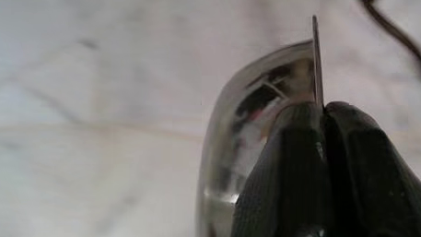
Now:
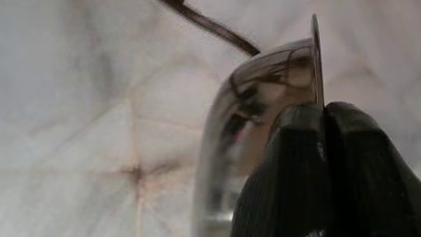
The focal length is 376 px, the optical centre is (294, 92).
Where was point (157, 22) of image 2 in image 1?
[324, 20]
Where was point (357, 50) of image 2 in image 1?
out of view
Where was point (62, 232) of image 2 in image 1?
hidden
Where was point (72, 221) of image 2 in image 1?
hidden
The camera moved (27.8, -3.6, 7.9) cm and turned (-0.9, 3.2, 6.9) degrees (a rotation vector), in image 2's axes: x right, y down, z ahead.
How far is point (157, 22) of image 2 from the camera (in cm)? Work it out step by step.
Same point in image 1: (324, 20)
Lens distortion: small
Corrected for the turn = (324, 20) rotated by (0.9, -3.2, -6.9) degrees = (294, 12)
Shift in x = 294 - 157 = 137 px
Pixels from centre = 294 - 294 = 0 px
Depth = (focal length * move right - pixels from centre * move ahead) / shift = (376 * 27.8 - 0 * 7.9) / 137 = (10452.8 - 0) / 137 = 10452.8 / 137 = 76.3 cm
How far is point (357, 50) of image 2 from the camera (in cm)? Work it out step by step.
Same point in image 1: out of view, so can't triangulate
Depth by eye ~ 82.6 cm
